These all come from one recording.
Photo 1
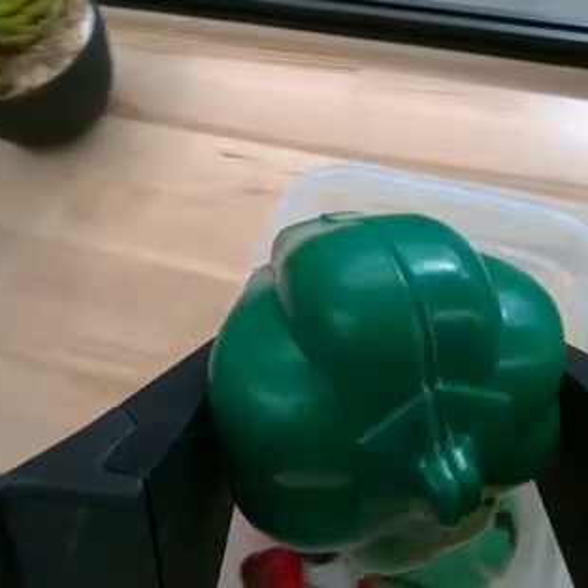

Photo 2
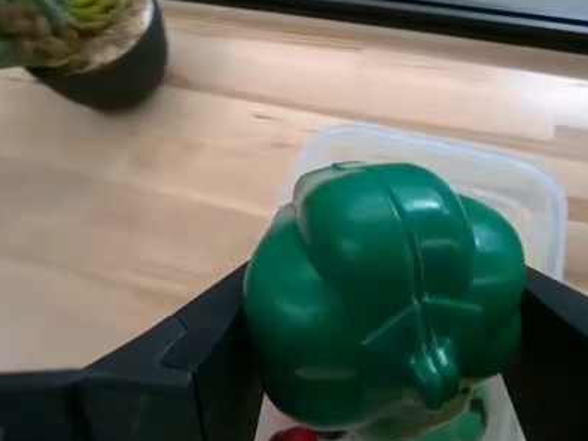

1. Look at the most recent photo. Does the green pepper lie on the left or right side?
right
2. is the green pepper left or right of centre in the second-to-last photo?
right
